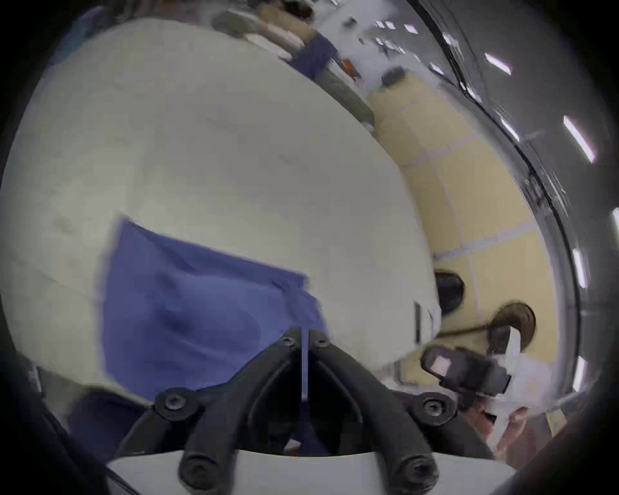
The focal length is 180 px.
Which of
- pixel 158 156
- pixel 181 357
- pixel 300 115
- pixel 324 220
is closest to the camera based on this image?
pixel 181 357

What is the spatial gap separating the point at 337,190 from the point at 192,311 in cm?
41.5

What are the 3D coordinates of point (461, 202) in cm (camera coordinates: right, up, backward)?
(126.4, 38.5, -115.8)

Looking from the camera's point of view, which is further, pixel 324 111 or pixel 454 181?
pixel 454 181

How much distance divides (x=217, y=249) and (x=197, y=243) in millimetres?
28

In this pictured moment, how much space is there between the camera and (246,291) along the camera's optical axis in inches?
8.13

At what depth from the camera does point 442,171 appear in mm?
1320

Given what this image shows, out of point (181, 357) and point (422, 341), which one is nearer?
point (181, 357)

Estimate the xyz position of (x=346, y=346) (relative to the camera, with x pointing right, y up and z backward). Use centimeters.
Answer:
(7.0, -18.9, -31.6)

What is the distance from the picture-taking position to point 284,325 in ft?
0.727

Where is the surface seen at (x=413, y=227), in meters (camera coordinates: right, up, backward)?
(0.565, 0.114, -0.897)

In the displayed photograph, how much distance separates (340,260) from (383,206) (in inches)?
15.79

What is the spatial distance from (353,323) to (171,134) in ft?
1.569

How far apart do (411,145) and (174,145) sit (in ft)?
7.187

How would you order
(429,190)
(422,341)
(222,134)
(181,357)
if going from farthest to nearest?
(429,190) > (422,341) > (222,134) > (181,357)

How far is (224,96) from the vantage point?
0.939 feet

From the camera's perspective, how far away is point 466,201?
1126 mm

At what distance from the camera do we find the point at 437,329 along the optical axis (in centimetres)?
75.0

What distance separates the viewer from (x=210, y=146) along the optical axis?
244 millimetres

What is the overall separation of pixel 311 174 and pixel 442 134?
1977mm

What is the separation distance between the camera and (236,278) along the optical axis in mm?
215

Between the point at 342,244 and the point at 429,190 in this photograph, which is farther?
the point at 429,190

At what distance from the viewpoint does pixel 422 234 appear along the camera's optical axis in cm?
103.7
